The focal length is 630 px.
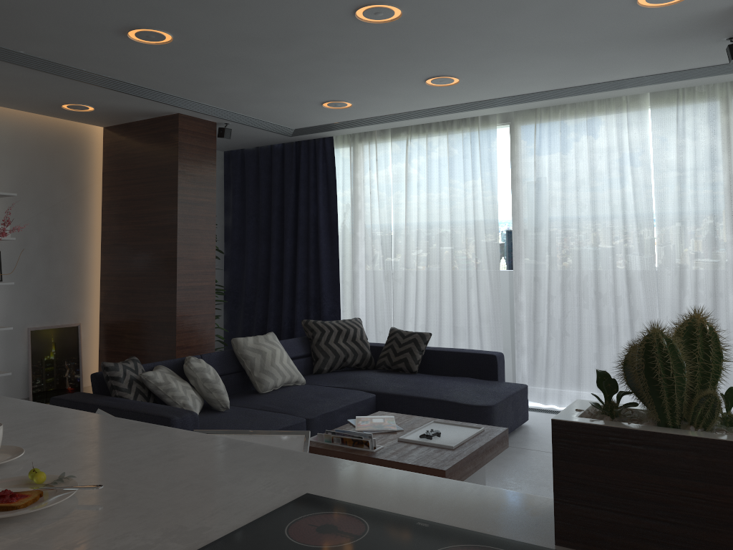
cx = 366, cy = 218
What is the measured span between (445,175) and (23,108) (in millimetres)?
3752

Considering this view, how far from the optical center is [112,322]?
5839 mm

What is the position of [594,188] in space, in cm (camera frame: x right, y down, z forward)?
(187, -25, 519)

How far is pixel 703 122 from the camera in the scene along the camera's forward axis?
488 cm

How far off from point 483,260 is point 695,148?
1957 mm

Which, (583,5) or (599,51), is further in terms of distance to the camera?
(599,51)

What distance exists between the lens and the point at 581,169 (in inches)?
210

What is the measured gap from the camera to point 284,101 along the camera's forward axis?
5.16 meters

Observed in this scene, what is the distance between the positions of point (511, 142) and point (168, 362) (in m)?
3.49

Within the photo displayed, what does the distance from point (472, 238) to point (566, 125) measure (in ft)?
4.28

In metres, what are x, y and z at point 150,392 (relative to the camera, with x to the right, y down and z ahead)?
(-1.28, 1.03, 3.76)

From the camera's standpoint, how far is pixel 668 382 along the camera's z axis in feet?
3.27

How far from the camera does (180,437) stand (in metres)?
1.71

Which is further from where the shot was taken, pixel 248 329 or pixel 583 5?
pixel 248 329

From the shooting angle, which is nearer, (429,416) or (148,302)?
(429,416)

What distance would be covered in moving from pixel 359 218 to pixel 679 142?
304 centimetres

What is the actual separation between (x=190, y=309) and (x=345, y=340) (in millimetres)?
1390

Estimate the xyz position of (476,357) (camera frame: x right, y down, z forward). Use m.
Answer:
(0.88, 1.11, 5.07)

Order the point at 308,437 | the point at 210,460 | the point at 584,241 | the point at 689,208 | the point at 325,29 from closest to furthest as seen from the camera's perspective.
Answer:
the point at 210,460, the point at 308,437, the point at 325,29, the point at 689,208, the point at 584,241

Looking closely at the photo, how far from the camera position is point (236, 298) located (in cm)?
724

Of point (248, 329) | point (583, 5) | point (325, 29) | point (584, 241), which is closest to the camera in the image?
point (583, 5)

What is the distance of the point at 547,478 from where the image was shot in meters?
3.59

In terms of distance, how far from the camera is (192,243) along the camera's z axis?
18.3 ft
